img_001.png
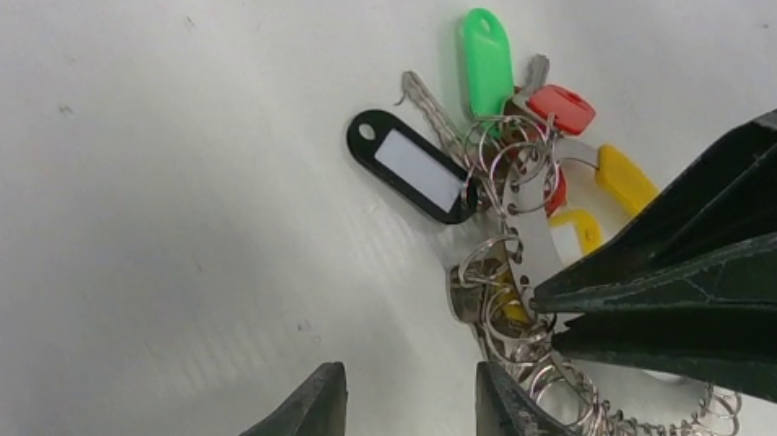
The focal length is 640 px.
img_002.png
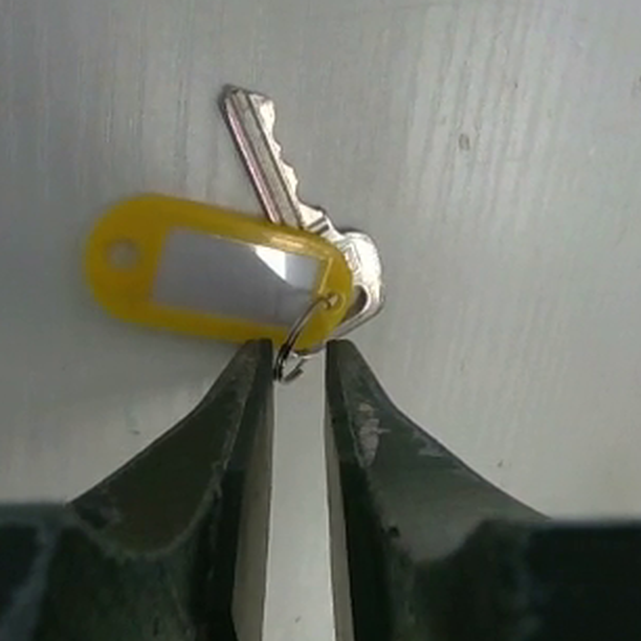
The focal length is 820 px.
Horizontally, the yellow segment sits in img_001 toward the right.
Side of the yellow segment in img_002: left.
